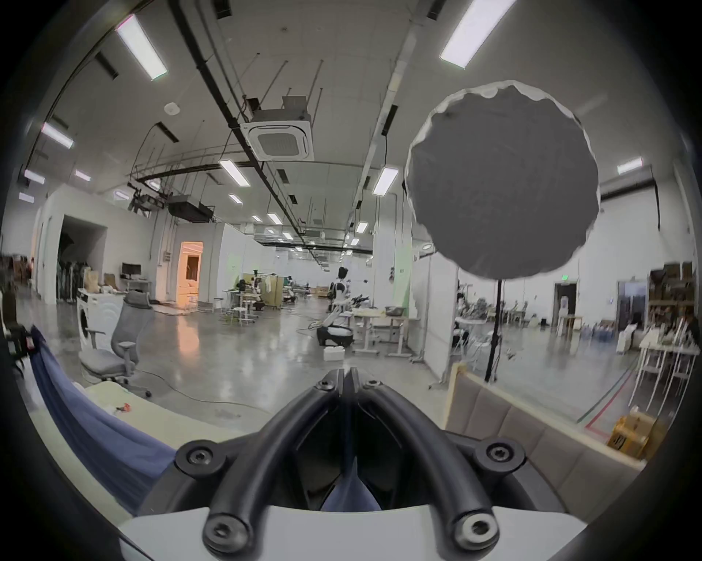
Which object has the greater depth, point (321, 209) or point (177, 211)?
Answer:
point (321, 209)
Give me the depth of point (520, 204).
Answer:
approximately 0.56 meters
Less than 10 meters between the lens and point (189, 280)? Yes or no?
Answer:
yes
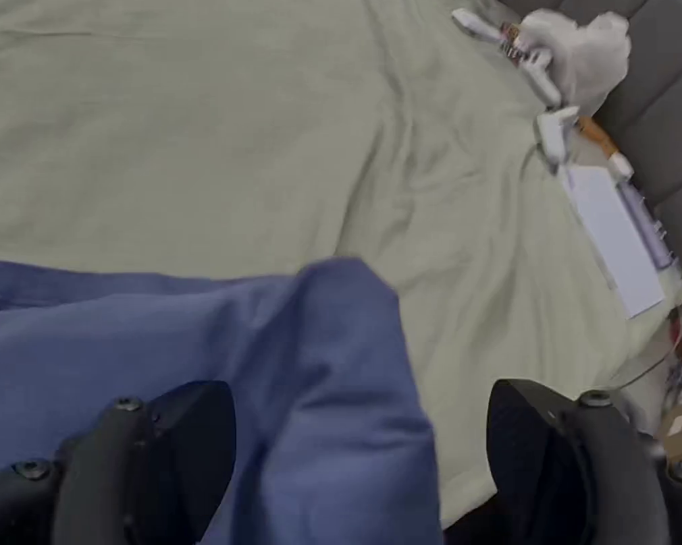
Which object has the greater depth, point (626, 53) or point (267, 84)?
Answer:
point (626, 53)
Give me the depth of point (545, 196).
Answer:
approximately 0.39 meters
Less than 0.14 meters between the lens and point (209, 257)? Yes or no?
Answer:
no
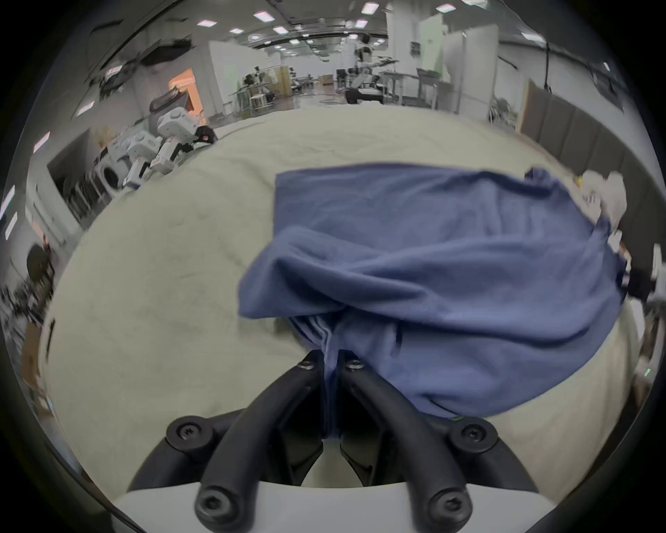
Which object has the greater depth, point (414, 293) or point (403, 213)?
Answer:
point (403, 213)
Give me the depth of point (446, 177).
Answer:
approximately 0.20 meters
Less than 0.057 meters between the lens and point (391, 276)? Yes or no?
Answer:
no
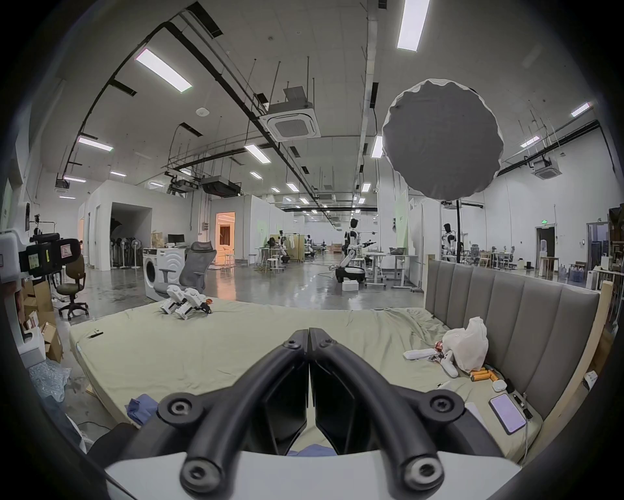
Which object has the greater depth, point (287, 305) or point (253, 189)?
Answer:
point (253, 189)
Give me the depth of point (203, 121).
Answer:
approximately 4.63 meters
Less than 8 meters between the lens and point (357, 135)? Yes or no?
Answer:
yes
